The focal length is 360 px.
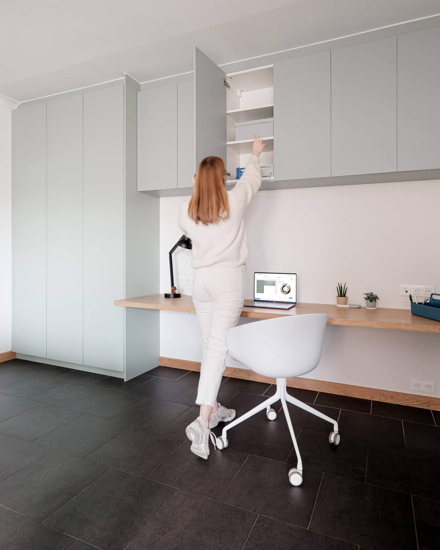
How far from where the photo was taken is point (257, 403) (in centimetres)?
262

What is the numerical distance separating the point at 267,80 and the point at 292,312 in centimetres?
183

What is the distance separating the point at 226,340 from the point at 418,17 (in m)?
2.43

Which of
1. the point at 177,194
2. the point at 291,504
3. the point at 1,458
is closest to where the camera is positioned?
the point at 291,504

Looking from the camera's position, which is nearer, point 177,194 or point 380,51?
point 380,51

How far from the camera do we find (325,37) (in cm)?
256

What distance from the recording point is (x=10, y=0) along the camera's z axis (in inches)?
84.6

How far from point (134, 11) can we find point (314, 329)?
7.32 ft

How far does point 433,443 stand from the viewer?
2062 millimetres

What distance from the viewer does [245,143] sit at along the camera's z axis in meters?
2.82

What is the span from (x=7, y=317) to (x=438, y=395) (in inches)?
156

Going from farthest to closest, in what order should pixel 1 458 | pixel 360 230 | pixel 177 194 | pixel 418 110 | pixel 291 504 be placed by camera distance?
pixel 177 194 → pixel 360 230 → pixel 418 110 → pixel 1 458 → pixel 291 504

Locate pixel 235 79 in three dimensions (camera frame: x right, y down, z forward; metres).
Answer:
(0.12, -1.52, 2.80)

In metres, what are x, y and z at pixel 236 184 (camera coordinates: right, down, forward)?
(0.11, -0.62, 2.46)

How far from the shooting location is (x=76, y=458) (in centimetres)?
190

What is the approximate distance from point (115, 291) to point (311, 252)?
1.71m

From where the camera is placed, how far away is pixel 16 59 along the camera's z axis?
9.45 feet

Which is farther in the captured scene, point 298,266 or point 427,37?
point 298,266

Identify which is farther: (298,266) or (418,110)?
(298,266)

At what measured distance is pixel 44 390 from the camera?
2.88m

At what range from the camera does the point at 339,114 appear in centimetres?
243

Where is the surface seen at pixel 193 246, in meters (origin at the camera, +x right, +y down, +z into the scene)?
(-0.16, -0.18, 2.22)

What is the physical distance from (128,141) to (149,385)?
2.09m
